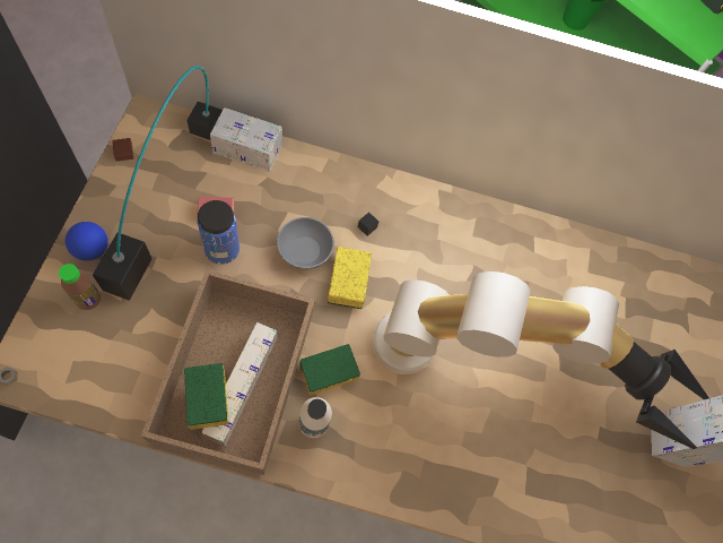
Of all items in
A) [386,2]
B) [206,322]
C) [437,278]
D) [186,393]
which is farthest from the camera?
[437,278]

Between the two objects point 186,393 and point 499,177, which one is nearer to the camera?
point 186,393

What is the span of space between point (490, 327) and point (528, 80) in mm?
421

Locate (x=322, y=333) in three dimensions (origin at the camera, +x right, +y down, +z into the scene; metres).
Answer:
(-0.073, 0.115, 1.189)

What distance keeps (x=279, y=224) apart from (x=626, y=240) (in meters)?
0.726

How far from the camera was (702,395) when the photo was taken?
1102 mm

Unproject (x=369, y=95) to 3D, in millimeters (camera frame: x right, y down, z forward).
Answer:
(16, -322, 1171)

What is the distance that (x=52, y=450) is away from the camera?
6.080 ft

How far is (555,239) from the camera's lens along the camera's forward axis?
1328mm

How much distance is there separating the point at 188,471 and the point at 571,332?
1.303m

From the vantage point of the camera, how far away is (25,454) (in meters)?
1.842

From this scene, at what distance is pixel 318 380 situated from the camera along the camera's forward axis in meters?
1.121

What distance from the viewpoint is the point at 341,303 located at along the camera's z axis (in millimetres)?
1204

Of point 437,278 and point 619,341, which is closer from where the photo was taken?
point 619,341

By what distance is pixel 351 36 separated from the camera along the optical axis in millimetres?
1056

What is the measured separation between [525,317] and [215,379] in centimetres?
51.0

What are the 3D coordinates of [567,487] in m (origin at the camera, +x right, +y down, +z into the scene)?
(0.363, 0.379, 1.125)

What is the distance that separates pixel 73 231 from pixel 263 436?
49.7cm

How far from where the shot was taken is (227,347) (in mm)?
1154

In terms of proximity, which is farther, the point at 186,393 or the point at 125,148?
the point at 125,148

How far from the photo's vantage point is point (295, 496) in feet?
6.160

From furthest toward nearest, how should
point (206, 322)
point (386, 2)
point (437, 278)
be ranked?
point (437, 278), point (206, 322), point (386, 2)

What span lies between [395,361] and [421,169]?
1.384 ft
